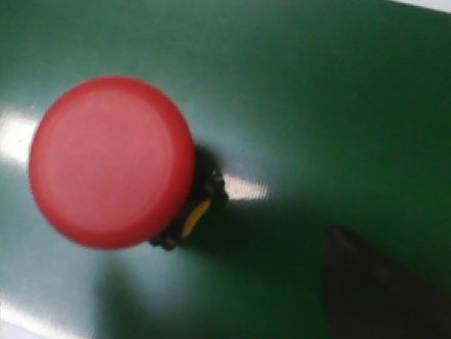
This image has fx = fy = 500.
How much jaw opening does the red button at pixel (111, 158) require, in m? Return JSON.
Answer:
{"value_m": 0.03}
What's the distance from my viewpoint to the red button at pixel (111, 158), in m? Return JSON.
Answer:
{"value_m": 0.10}
